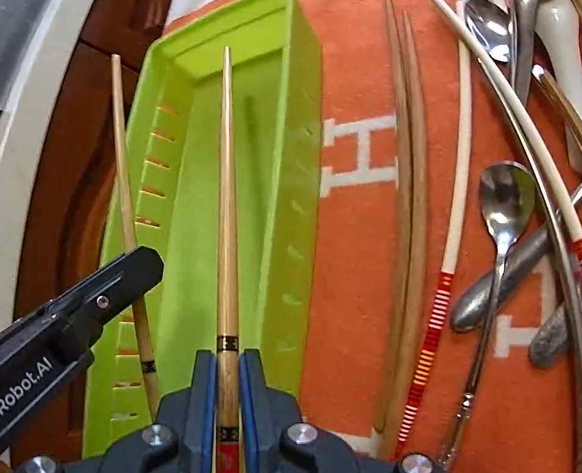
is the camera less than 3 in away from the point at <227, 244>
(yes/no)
no

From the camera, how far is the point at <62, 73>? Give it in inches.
11.6 in

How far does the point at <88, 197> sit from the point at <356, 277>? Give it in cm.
29.7 cm

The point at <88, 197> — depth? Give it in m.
0.341 m

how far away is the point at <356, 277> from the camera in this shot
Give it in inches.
6.7 in

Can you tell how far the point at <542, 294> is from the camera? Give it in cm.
12.6 cm

